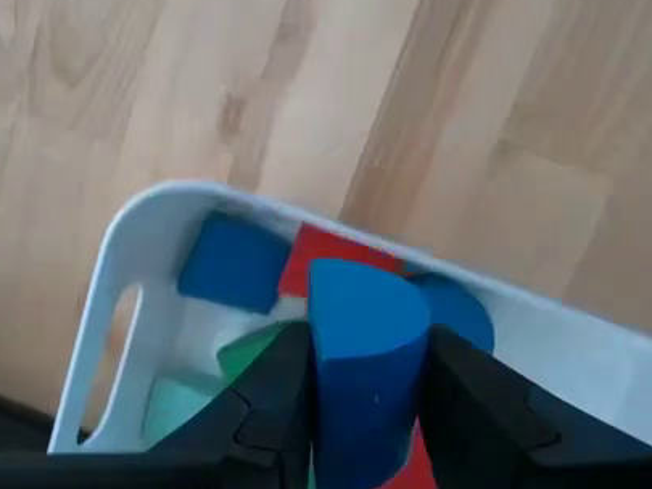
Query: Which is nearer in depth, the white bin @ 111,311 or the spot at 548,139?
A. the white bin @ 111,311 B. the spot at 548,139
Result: A
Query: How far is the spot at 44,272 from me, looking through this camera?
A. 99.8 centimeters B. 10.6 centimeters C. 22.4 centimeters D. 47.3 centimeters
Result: C
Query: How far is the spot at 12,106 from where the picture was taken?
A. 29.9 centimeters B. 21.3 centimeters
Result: B
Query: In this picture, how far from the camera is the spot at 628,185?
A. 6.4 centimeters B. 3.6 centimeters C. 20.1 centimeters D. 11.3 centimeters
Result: C
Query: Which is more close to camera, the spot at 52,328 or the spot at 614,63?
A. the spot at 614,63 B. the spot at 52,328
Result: A
